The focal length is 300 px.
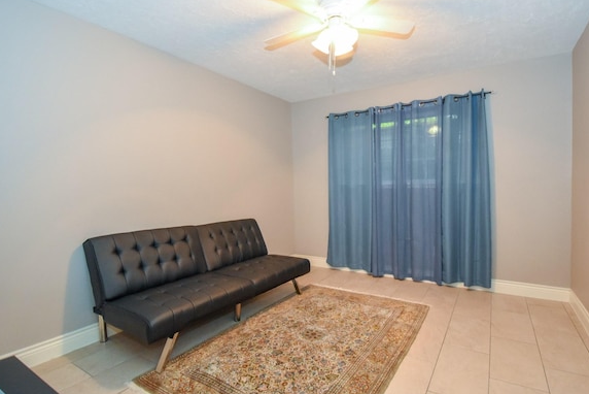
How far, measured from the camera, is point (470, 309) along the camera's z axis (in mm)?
2859

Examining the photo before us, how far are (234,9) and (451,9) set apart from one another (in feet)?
5.31

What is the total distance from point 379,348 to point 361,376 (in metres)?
0.38

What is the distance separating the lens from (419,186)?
12.0 feet

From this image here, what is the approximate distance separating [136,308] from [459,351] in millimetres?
2285

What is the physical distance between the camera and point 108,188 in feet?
8.43

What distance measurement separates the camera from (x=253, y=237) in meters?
3.59

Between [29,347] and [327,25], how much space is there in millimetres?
3065

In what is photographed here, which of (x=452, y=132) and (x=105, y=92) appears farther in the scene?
(x=452, y=132)

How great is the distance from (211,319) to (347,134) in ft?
9.34

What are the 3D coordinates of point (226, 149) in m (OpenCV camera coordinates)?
(-0.81, -0.57, 3.62)

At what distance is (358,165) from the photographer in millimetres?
4123

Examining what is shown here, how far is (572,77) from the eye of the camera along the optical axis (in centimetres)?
288

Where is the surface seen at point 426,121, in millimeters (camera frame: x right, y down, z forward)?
(1607, -918, 3587)

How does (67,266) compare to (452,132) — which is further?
(452,132)

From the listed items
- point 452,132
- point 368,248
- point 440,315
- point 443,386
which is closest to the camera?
point 443,386

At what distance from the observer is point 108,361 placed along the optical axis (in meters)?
2.18

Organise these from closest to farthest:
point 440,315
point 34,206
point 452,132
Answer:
point 34,206, point 440,315, point 452,132

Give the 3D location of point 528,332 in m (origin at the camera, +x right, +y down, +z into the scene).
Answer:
(1.90, 1.10, 2.39)

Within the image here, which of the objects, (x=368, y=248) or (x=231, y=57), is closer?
(x=231, y=57)

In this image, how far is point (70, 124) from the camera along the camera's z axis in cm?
235

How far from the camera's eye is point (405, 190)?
12.3 feet

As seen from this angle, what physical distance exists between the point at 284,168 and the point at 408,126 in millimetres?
1846
